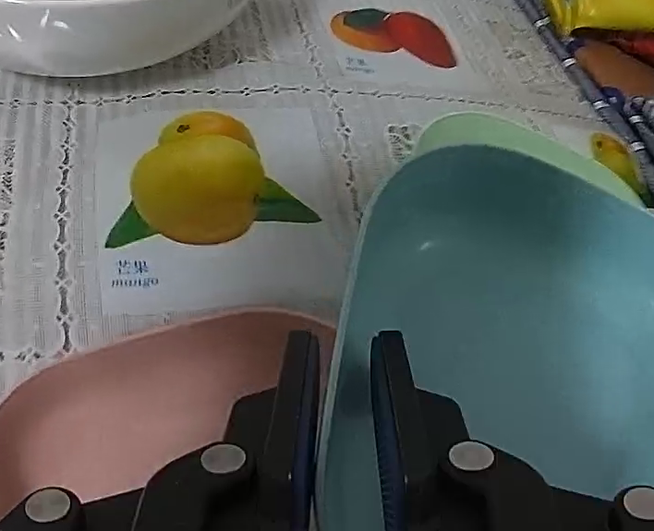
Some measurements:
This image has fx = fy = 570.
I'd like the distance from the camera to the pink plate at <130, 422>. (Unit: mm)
164 mm
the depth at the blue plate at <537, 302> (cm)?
16.9 cm
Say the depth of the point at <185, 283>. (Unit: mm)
201 mm
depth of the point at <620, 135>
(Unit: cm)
33.4 cm
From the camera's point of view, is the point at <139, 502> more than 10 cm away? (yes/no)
no
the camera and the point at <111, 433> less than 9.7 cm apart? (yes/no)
no
